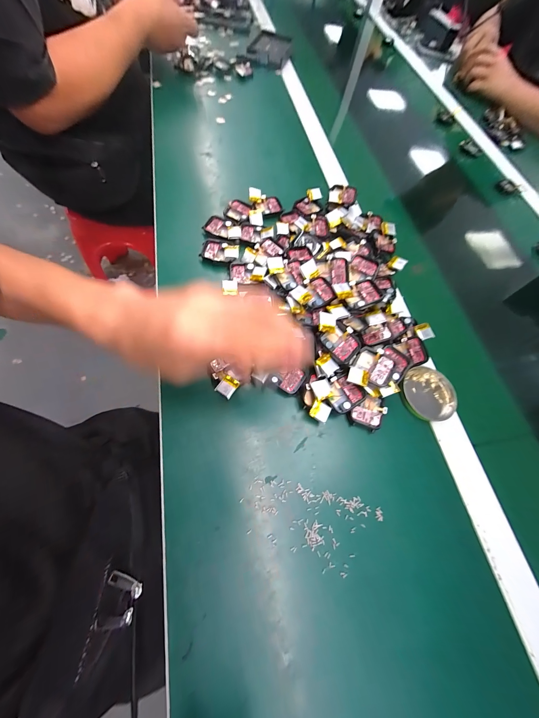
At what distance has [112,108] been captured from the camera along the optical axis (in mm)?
511

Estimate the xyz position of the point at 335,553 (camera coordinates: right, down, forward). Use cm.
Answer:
(6.1, 17.9, 23.3)

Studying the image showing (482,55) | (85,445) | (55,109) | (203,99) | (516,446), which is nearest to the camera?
(516,446)

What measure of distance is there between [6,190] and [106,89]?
1.313m

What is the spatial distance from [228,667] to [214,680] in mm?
13

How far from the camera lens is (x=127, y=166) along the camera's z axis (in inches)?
22.25

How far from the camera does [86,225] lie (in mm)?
732

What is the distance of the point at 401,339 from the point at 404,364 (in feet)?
0.125

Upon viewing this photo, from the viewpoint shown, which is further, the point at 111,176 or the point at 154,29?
the point at 111,176

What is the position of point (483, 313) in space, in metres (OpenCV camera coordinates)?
(0.596, -0.127, 0.704)

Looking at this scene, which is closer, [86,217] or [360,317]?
[360,317]

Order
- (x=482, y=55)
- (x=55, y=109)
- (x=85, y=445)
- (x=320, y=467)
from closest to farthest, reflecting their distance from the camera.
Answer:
(x=320, y=467), (x=85, y=445), (x=55, y=109), (x=482, y=55)

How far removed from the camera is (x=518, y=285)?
59.7cm

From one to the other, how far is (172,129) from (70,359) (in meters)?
0.917

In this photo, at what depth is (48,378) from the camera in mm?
976

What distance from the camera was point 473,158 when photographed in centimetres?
59.0

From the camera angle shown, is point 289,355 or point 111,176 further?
point 111,176

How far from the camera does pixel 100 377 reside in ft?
3.402

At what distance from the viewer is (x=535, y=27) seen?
0.728 m

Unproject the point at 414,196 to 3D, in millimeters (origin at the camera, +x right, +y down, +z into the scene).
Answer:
(636, -714, 1114)

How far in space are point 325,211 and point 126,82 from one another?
1.574 ft

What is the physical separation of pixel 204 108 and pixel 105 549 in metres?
0.766

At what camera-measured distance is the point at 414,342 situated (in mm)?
321
